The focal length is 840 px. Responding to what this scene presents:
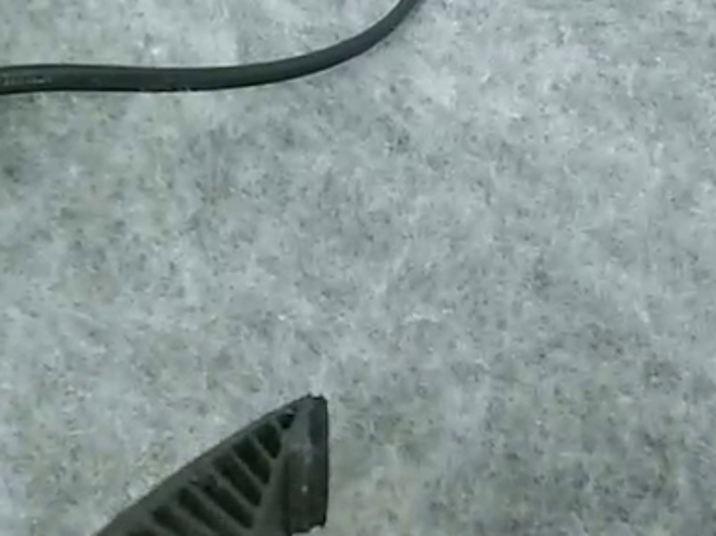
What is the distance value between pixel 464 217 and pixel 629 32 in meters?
0.073

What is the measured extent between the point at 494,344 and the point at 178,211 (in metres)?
0.071

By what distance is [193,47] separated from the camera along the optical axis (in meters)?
0.186

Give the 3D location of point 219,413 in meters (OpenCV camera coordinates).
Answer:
(-0.026, 0.028, 0.160)

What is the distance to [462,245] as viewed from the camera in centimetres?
18.4

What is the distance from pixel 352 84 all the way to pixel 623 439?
9.8 cm

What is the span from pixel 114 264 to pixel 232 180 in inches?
1.16

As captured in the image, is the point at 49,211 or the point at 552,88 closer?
the point at 49,211

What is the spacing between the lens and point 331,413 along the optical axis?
16.5 cm

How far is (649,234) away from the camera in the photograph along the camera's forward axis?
19.5 centimetres

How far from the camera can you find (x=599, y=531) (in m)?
0.168

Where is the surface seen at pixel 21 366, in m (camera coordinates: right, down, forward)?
(-0.061, 0.018, 0.156)

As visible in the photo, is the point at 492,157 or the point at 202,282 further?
the point at 492,157

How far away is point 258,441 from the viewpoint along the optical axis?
118 millimetres

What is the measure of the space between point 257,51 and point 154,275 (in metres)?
0.057

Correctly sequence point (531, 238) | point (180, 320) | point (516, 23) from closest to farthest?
point (180, 320)
point (531, 238)
point (516, 23)

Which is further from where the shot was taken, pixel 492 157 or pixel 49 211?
pixel 492 157

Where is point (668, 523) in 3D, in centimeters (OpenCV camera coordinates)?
(6.4, 5.3, 17.2)

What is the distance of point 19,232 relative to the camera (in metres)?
0.164

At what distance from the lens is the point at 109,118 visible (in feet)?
0.577

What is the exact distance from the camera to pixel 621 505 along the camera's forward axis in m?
0.171

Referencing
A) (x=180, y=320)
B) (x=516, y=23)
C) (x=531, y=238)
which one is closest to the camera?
(x=180, y=320)
